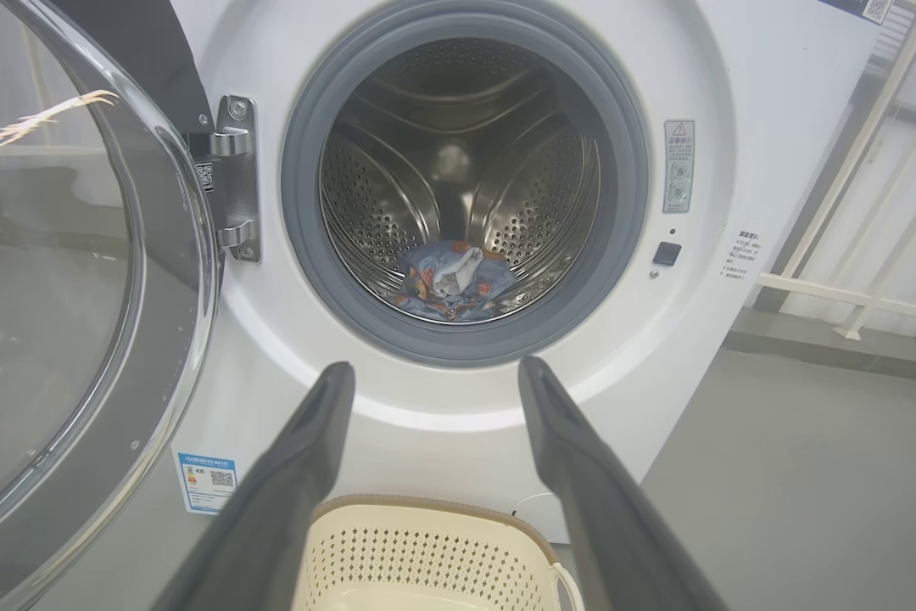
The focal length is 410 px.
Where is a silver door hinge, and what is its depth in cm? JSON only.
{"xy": [231, 187], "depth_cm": 33.5}
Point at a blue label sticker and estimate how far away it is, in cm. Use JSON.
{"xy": [208, 473], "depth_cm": 50.2}
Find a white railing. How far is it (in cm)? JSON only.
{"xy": [890, 255], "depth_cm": 127.8}
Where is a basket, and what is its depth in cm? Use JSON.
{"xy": [400, 552], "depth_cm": 48.9}
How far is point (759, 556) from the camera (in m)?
0.63
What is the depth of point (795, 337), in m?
1.32
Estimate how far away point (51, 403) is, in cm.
22.5
